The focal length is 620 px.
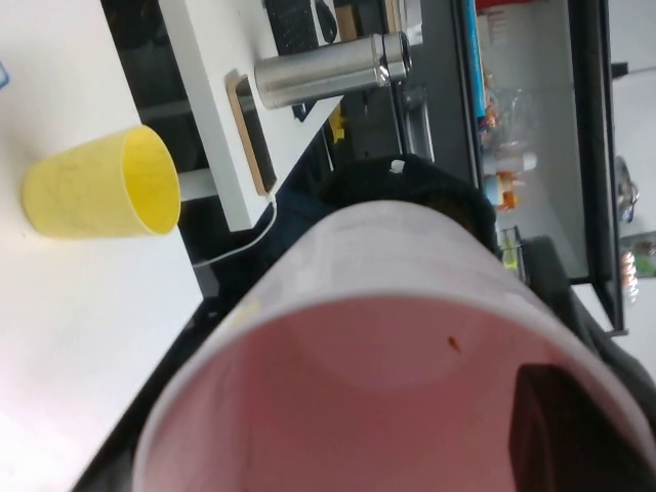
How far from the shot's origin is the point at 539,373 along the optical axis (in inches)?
4.38

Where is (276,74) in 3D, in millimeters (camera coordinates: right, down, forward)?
(-71, -234, 824)

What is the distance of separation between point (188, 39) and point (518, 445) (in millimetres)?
619

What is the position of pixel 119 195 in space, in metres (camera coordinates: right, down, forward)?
(-0.132, -0.036, 0.392)

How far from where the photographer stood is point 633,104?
2.380 metres

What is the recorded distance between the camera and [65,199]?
1.330ft

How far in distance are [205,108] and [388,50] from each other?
25.9 cm

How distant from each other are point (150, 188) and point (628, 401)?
391 mm

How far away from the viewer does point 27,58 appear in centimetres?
43.9

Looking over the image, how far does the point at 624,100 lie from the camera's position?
7.826ft

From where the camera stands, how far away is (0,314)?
1.224 ft

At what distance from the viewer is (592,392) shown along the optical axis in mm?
104

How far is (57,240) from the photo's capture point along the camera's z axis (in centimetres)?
44.4

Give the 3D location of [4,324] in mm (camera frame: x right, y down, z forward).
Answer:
(-194, 43, 375)

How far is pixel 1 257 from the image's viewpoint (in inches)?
15.01
